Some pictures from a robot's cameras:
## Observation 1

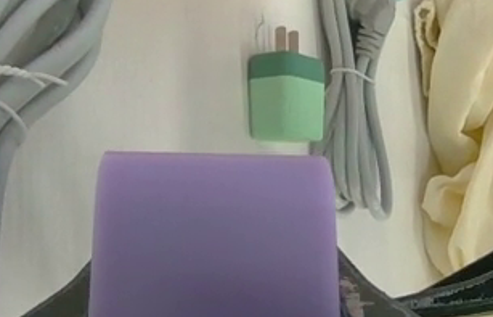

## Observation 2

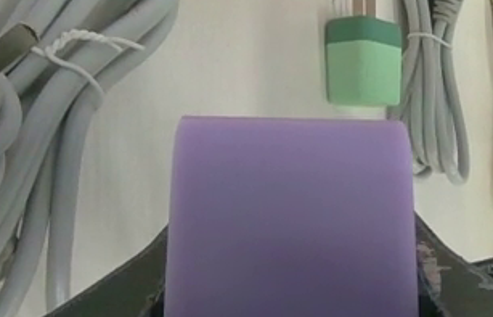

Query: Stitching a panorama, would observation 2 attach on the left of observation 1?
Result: Yes
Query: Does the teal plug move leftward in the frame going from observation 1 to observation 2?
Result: No
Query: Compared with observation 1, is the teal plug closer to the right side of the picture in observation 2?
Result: Yes
